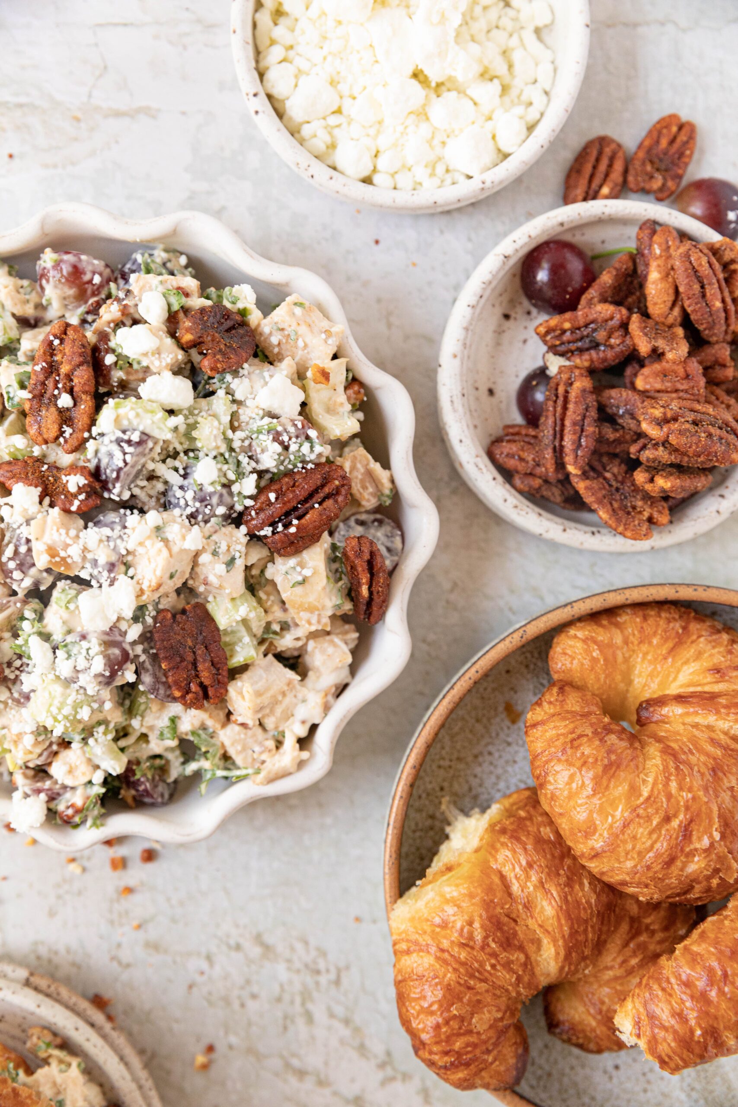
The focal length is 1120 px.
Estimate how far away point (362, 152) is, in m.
0.34
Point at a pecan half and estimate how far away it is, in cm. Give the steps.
Position in the image: (61, 388)
Edges: (64, 452), (65, 320)
Span in pixels = sqrt((65 - 64)**2 + (452 - 320)**2) = 132 px
Actual span ~ 3.4 cm
Distance from the camera = focal length * actual span / span in pixels = 1120 * 3.4 / 132 = 28.8 cm
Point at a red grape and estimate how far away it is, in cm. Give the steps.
Position in the image: (71, 279)
Edges: (39, 277), (110, 281)
Span in pixels = sqrt((110 - 39)**2 + (281 - 277)**2) = 71 px
Actual span ~ 1.9 cm
Distance from the camera = focal length * actual span / span in pixels = 1120 * 1.9 / 71 = 30.0 cm
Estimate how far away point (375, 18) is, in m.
0.33
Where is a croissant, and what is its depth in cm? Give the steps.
Position in the image: (515, 945)
Edges: (412, 1041), (591, 875)
Span in pixels = sqrt((591 - 412)**2 + (1041 - 875)**2) = 244 px
Actual span ~ 6.9 cm
Distance from the camera = focal length * actual span / span in pixels = 1120 * 6.9 / 244 = 31.7 cm
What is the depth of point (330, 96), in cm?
33.5
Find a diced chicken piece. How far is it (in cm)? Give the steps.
Position in the image: (299, 334)
Edges: (256, 327), (337, 343)
Span in pixels = sqrt((337 - 256)**2 + (343 - 327)**2) = 83 px
Actual span ~ 2.2 cm
Distance from the camera = focal length * actual span / span in pixels = 1120 * 2.2 / 83 = 29.7 cm
